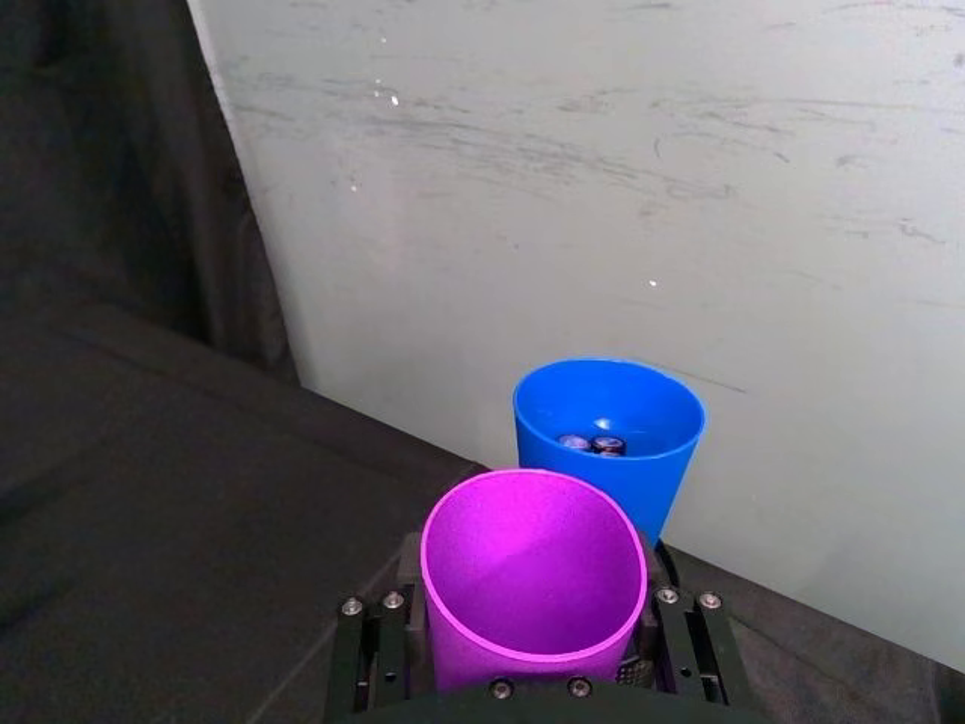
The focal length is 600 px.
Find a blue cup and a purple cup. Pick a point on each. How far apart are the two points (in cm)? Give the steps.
Blue cup: at (588, 398), depth ≈ 22.7 cm
Purple cup: at (534, 566), depth ≈ 16.6 cm
Offset in the image plane ≈ 5.0 cm
Depth offset = 22.7 − 16.6 = 6.1 cm
Total distance = √(offset in the image plane² + depth offset²) = √(5.0² + 6.1²) = 7.9 cm
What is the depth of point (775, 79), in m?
0.444
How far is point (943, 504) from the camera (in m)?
0.522
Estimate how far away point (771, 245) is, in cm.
50.3
